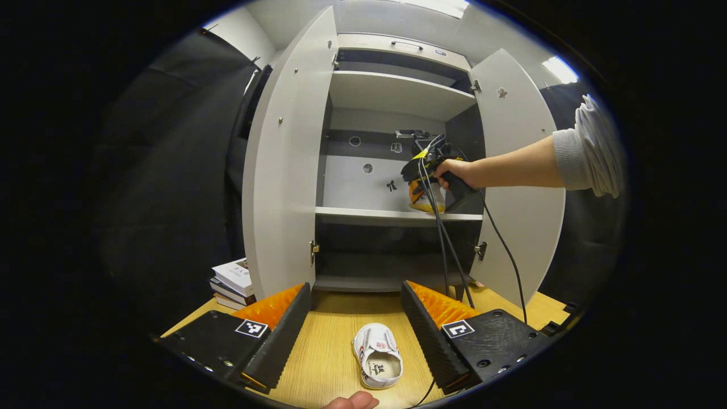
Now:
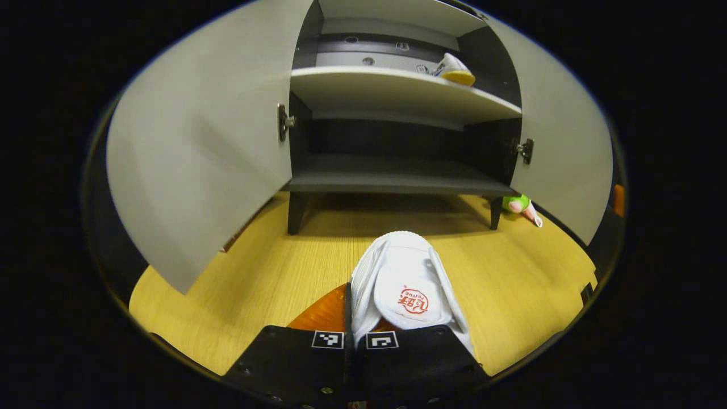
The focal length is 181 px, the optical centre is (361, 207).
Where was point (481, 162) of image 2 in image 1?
[450, 254]
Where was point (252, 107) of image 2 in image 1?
[300, 251]
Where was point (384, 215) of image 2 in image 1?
[374, 298]
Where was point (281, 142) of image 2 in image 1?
[312, 264]
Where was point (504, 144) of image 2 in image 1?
[467, 243]
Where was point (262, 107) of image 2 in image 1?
[303, 247]
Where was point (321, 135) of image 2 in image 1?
[328, 235]
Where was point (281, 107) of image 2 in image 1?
[312, 242]
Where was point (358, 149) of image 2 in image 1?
[356, 247]
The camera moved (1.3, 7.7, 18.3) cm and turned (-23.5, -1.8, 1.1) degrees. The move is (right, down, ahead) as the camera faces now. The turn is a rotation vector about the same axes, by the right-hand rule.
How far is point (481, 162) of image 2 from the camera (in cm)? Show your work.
Match in image 1: (450, 254)
Lens distortion: too large to triangulate
Estimated depth: about 39.2 cm
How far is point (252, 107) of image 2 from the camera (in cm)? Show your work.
Match in image 1: (300, 251)
Lens distortion: too large to triangulate
Estimated depth: about 13.3 cm
